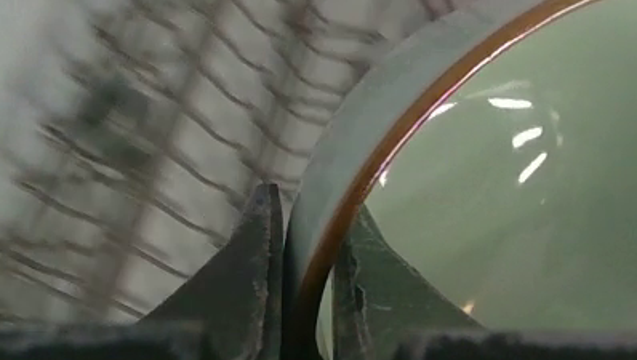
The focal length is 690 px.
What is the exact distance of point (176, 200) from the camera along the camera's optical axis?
40.3 centimetres

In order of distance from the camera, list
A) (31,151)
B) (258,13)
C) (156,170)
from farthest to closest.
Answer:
1. (258,13)
2. (156,170)
3. (31,151)

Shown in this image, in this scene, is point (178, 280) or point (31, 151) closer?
point (31, 151)

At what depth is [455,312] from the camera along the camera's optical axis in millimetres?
81

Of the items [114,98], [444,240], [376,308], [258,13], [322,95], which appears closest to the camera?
[376,308]

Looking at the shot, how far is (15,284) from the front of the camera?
31.5cm

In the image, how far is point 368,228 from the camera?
0.373 ft

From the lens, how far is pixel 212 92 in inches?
16.84

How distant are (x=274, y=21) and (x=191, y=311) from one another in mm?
420

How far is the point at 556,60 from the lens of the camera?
0.148 m

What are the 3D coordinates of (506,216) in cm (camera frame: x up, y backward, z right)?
(-0.9, -16.8, 4.6)

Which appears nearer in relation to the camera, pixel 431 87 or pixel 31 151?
pixel 431 87

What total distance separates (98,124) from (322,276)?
280mm

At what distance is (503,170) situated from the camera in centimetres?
16.4

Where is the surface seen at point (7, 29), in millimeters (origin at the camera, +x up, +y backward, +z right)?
(68, -308, -142)

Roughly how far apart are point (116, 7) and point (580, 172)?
0.272 meters

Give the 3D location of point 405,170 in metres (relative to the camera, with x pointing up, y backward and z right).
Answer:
(0.002, -0.151, 0.019)

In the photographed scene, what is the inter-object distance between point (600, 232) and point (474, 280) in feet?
0.113

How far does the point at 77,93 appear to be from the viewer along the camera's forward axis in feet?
1.116

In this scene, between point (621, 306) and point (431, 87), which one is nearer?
point (431, 87)

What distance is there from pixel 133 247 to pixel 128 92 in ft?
0.275

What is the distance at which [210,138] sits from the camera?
427 mm

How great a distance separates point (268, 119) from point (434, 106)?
38.5 cm
